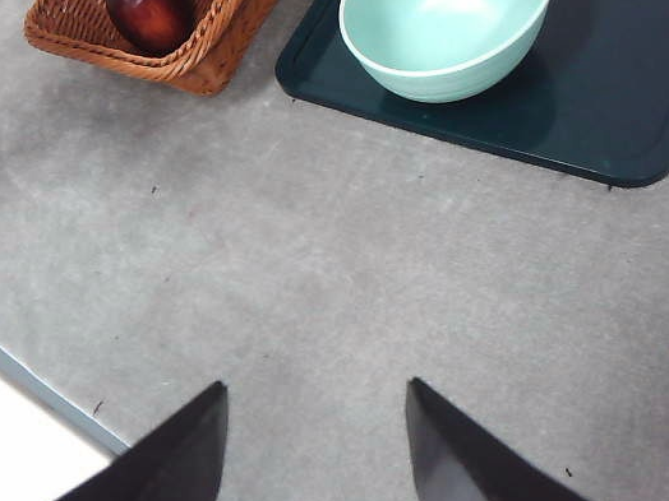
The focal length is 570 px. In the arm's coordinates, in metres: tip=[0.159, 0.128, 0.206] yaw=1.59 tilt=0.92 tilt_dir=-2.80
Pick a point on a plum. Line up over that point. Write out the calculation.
Plum: pixel (150, 3)
Where the gripper would land: (463, 491)
Error right in the image ≈ -0.176 m
Error up in the image ≈ 0.331 m
Image right, in the arm's axes = (cos(yaw), sin(yaw)) = (cos(1.59), sin(1.59)) = (-0.019, 1.000)
Image up, in the arm's axes = (-sin(yaw), cos(yaw)) = (-1.000, -0.019)
Move = error right · image right + error up · image up = -0.176 · (-0.019, 1.000) + 0.331 · (-1.000, -0.019) = (-0.328, -0.182) m
Goal = tip + move = (0.159, 0.128) + (-0.328, -0.182) = (-0.169, -0.054) m
Length of the move = √((-0.328)² + (-0.182)²) = 0.375 m
Already lined up (within 0.02 m)? 0.375 ≥ 0.02, so no
